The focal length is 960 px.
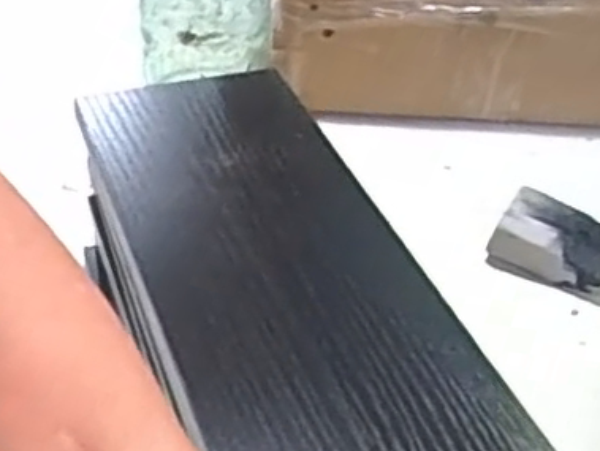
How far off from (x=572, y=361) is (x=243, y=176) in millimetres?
236

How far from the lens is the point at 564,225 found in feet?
1.970

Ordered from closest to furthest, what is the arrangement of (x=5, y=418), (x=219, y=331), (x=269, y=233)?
(x=5, y=418)
(x=219, y=331)
(x=269, y=233)

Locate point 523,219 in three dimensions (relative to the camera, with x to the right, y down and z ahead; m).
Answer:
(0.137, -0.004, 0.602)

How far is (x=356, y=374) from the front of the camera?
0.375 m

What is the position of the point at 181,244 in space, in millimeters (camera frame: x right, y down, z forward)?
(-55, 9, 443)

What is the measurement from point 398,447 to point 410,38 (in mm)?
414

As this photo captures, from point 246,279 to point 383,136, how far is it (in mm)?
328

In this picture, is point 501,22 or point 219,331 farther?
point 501,22

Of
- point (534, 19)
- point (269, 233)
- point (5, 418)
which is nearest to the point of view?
point (5, 418)

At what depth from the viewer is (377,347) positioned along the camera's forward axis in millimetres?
385

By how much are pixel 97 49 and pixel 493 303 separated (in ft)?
3.653

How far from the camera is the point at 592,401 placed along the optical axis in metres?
0.572

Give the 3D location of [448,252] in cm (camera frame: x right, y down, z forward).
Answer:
(9.6, 1.7, 63.3)

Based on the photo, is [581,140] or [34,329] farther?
[581,140]

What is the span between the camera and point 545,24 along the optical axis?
2.278 ft

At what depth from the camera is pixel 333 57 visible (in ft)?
2.345

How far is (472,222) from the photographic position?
0.649 m

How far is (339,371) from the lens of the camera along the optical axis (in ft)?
1.238

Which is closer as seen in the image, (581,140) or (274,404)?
(274,404)

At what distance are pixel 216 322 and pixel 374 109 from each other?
37.2 centimetres

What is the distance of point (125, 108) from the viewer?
1.720 ft

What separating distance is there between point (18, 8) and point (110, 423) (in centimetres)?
157.2
